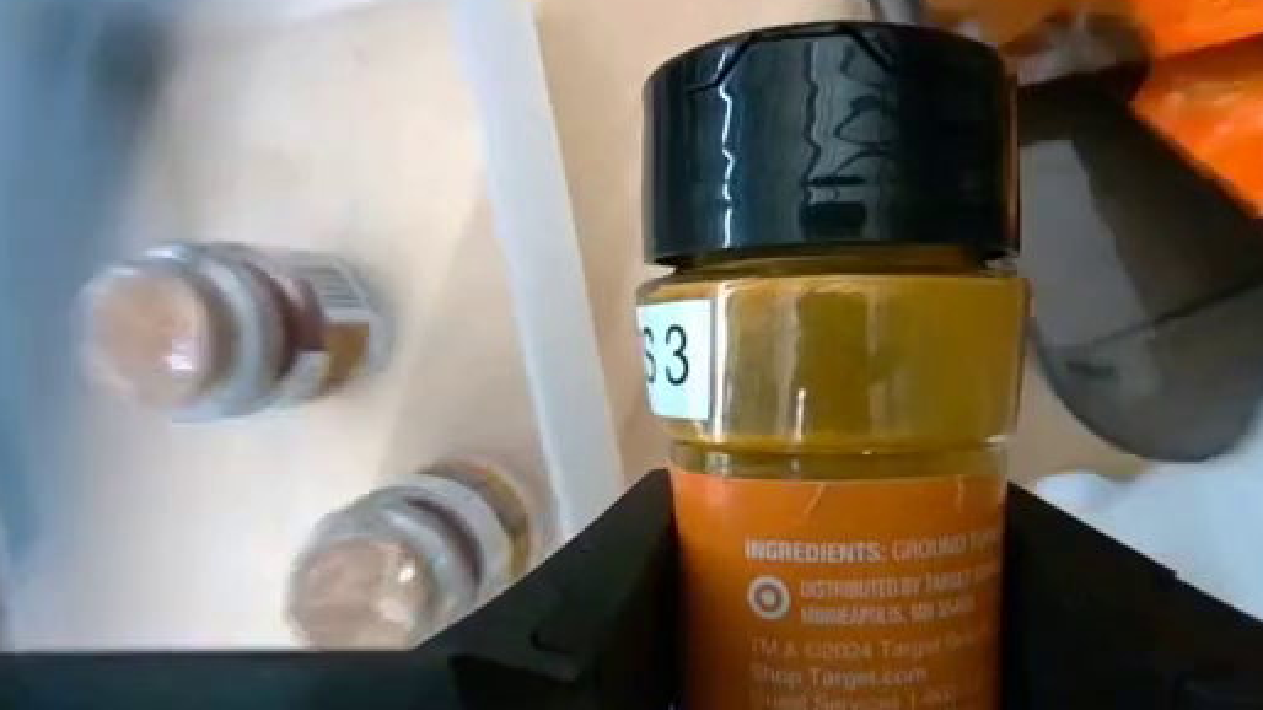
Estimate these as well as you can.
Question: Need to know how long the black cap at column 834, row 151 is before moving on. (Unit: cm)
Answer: 3.9 centimeters.

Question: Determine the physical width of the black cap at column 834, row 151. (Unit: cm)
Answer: 2.1 centimeters.

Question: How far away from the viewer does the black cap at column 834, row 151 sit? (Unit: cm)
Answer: 7.7 centimeters.

